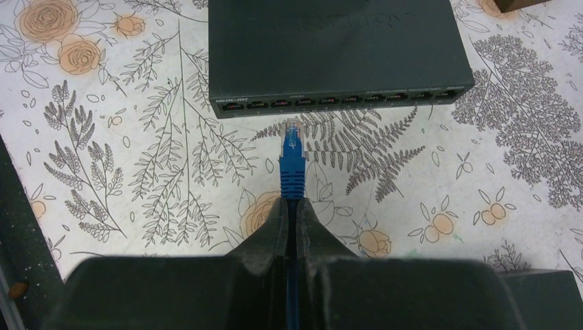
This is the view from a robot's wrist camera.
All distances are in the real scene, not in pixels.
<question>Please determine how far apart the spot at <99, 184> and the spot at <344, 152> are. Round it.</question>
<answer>It comes to 15cm.</answer>
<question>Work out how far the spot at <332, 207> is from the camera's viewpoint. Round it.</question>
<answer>The camera is 18cm from the spot at <332, 207>.</answer>
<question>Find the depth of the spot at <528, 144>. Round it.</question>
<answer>The camera is 19cm from the spot at <528, 144>.</answer>
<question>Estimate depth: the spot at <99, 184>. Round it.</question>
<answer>The spot at <99, 184> sits about 17cm away.</answer>
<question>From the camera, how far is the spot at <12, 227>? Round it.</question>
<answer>17cm.</answer>
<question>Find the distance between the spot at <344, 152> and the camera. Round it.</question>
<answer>Depth: 19cm.</answer>
